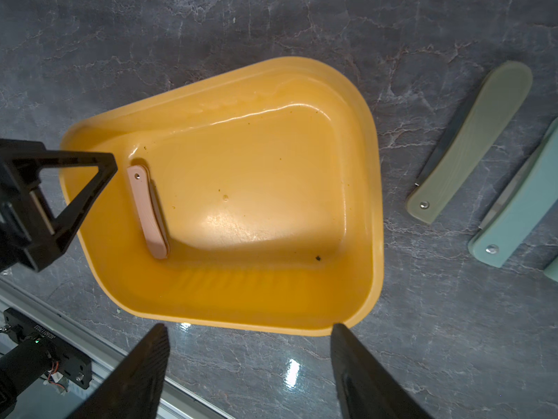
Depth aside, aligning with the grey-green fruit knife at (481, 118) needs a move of 150 millimetres to the right and 66 millimetres up.
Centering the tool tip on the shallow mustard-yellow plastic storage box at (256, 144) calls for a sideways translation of 7 millimetres to the right.
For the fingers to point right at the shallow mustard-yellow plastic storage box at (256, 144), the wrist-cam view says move up.
